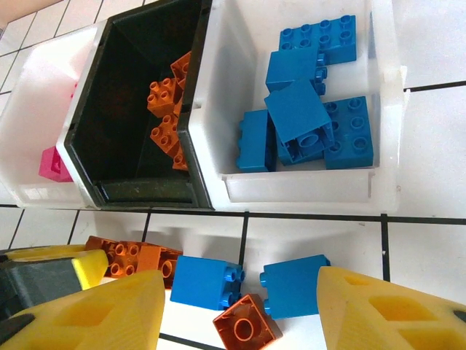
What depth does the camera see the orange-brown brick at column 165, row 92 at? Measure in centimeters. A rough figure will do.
Its depth is about 29 cm.
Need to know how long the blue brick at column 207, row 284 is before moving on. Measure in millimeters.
Best guess, 48 mm.
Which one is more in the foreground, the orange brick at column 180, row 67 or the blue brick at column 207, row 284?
The blue brick is closest.
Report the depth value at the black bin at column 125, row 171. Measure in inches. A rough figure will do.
Approximately 11 in.
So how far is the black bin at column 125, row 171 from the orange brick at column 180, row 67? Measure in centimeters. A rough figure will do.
Just about 12 cm.
